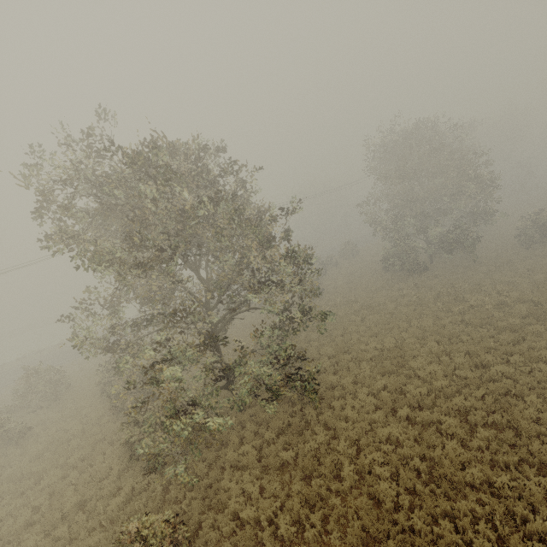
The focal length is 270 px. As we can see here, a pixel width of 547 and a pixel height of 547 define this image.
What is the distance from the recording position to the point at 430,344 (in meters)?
15.6

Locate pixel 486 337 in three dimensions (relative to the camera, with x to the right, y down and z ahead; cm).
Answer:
(1180, 352, 1513)

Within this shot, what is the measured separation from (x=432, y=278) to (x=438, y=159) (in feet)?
35.6

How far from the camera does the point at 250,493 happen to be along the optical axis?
1016 centimetres

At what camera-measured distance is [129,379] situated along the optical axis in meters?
9.91

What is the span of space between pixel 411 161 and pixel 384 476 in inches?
950

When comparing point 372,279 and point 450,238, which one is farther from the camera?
point 372,279

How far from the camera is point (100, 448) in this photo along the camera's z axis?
14.7 metres

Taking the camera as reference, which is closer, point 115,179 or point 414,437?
point 115,179

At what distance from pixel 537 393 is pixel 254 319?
21.0 metres

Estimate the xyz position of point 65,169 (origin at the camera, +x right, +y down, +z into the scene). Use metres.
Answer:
(-5.60, -2.80, 7.36)

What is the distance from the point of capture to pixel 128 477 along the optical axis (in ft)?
41.1

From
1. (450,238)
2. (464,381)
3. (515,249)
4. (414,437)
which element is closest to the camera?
(414,437)

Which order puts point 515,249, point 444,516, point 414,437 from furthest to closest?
point 515,249 → point 414,437 → point 444,516

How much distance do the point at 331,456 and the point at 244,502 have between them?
3597mm

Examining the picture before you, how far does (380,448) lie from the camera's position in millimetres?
10602

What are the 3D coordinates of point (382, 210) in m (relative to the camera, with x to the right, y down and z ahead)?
(12.01, -6.92, 30.14)

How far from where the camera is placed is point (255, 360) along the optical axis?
64.0ft

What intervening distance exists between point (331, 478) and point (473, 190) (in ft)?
82.7

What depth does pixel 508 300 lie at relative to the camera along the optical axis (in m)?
17.8
